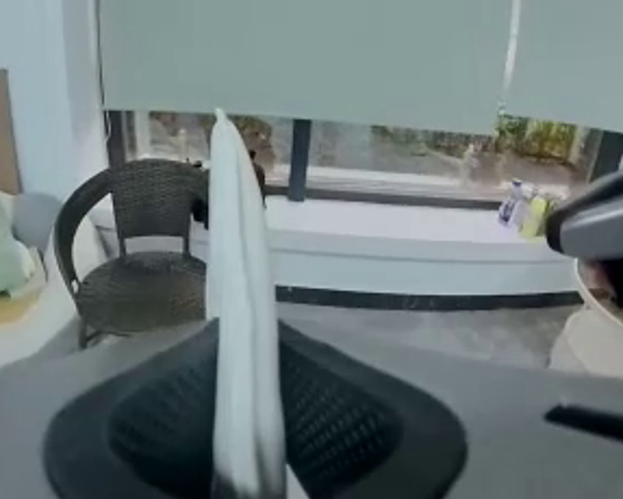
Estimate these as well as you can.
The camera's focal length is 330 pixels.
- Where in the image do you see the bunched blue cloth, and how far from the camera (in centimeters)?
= No bunched blue cloth in view.
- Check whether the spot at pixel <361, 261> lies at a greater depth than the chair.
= Yep.
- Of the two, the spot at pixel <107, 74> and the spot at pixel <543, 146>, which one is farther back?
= spot at pixel <543, 146>
